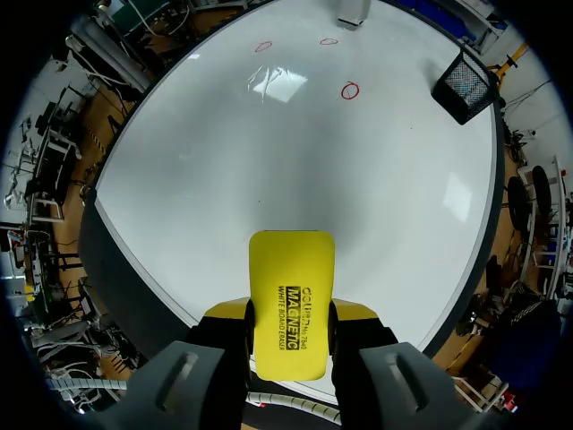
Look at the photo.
<question>The whiteboard at column 269, row 161 is how far from the camera? Report lengths in mm. No need to be exact.</question>
<answer>roughly 188 mm</answer>
<question>Guess how far pixel column 443, row 275 is from the lens. Report lengths in mm. No need to be exact.</question>
<answer>roughly 168 mm</answer>
<question>How far does the yellow eraser at column 291, row 287 lie from the point of view of this shot? Report lengths in mm. No need to be exact.</question>
<answer>roughly 95 mm</answer>
<question>From where this photo was taken, how far away is pixel column 371, row 197? Report lengths in mm. No need to be exact.</question>
<answer>roughly 180 mm</answer>
<question>Guess how far pixel column 207, row 106 is from the lens. Report lengths in mm. No need to be exact.</question>
<answer>roughly 199 mm</answer>
<question>depth from camera for pixel column 335, row 307
Report lengths in mm. No need to be exact.</question>
<answer>roughly 88 mm</answer>
<question>How much farther than pixel column 252, row 270 is pixel column 447, row 256 from the camera? Report lengths in mm. No need to be exact.</question>
<answer>roughly 72 mm</answer>
<question>What's the straight distance from the yellow eraser at column 291, row 287 over to the whiteboard at column 269, row 161? Report lengths in mm. No need to be exact.</question>
<answer>roughly 135 mm</answer>
